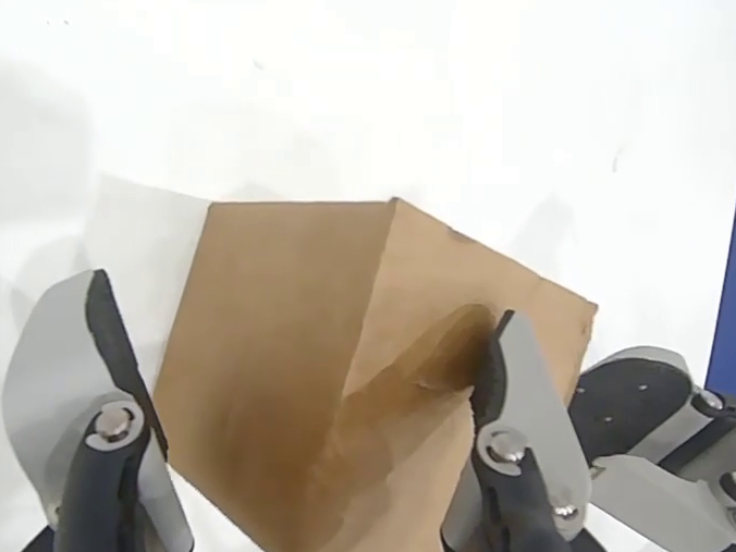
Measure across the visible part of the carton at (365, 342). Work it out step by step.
Actual span: about 8.0 cm
Edges: (258, 545), (432, 216)
Apparent span = sqrt((432 - 258)^2 + (545 - 216)^2) = 372 px
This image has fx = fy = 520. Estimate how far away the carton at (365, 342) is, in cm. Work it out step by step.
Distance from the camera = focal length * actual span / apparent span = 520 * 8.0 / 372 = 11.2 cm
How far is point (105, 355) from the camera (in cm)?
8.8
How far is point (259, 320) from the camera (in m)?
0.132
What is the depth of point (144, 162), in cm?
15.0
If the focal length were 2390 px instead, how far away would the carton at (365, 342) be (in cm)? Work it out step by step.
Distance from the camera = focal length * actual span / apparent span = 2390 * 8.0 / 372 = 51.4 cm
